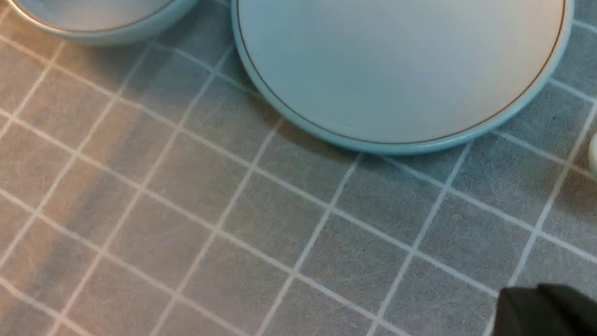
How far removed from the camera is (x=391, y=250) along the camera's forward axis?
0.975 feet

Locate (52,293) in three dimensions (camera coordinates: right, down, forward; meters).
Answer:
(-0.130, 0.067, 0.315)

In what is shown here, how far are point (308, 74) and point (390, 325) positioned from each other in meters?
0.14

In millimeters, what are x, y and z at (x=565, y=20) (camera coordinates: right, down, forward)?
(140, -77, 303)

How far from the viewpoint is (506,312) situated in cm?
9.8

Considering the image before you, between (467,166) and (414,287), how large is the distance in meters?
0.07

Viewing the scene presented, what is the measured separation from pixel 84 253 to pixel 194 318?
0.07 metres

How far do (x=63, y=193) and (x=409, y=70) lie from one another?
203 millimetres

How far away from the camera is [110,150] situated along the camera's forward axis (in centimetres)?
33.6

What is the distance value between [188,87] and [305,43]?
7.3 cm

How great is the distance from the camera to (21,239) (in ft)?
1.07

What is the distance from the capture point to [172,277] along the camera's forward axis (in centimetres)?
30.8

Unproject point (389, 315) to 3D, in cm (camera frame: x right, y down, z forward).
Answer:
(4.5, 7.3, 28.8)

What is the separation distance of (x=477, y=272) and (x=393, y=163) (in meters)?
0.07

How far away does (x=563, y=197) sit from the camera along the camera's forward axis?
0.964 feet

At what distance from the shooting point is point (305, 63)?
12.60 inches

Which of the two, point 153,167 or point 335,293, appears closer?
point 335,293

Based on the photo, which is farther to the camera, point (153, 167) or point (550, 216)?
point (153, 167)

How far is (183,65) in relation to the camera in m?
0.35

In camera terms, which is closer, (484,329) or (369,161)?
(484,329)

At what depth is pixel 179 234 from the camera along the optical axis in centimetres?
31.5
